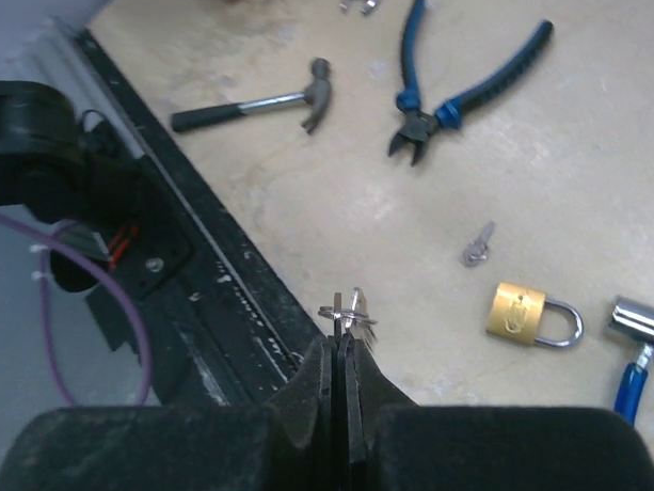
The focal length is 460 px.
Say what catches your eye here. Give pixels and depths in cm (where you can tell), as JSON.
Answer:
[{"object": "small brass padlock", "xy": [522, 314], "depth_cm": 29.7}, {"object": "small hammer", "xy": [260, 100], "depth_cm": 42.5}, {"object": "ring", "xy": [347, 313]}]

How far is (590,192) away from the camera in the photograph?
312 mm

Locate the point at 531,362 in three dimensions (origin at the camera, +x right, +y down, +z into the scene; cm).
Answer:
(13.6, 7.7, 29.9)

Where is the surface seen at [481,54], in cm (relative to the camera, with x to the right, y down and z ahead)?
(12.4, -15.3, 36.7)

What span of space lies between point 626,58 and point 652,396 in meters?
0.23

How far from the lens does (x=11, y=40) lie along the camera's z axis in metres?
0.58

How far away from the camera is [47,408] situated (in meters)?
0.43

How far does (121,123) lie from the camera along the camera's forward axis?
1.623 feet

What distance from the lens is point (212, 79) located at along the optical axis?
0.47 m

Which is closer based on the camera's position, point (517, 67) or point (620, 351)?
point (620, 351)

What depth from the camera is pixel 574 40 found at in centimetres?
34.2

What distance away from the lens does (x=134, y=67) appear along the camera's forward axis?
512mm

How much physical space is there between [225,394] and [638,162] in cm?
34.7

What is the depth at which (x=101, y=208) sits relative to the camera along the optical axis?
0.40 m

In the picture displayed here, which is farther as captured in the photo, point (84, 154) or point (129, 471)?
point (84, 154)

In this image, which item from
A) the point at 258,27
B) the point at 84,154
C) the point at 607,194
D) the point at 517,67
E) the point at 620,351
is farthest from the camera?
the point at 258,27

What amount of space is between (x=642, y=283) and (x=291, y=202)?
0.27 meters

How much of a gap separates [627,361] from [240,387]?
274mm
